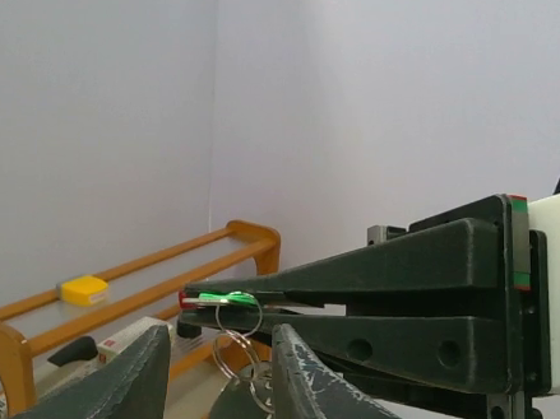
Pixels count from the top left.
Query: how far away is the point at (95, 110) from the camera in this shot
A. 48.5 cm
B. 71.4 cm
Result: B
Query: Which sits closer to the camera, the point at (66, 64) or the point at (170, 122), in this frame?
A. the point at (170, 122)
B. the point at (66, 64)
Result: B
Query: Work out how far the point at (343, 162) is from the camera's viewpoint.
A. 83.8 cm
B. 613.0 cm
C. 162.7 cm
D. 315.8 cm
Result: A
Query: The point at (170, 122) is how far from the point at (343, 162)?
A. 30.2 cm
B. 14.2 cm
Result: A
